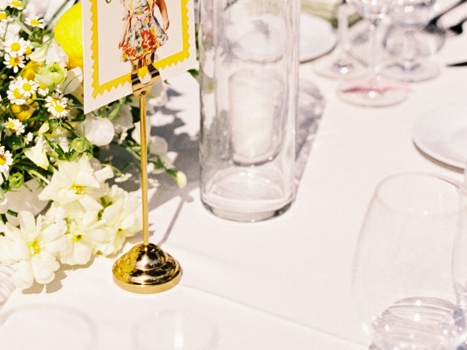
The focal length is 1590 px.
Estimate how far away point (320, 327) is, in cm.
114.8
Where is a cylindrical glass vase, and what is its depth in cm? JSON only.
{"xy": [247, 64], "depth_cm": 129.6}
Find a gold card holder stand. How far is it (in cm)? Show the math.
Location: (146, 254)
Endpoints: (148, 293), (152, 69)
Size in pixels = sqrt((152 - 148)^2 + (293 - 69)^2) = 224 px
Physical size: about 16.9 cm
Distance from the camera = focal length * physical size / size in pixels = 1590 * 16.9 / 224 = 120.0 cm
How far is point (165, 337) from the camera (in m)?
0.891
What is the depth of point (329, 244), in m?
1.252
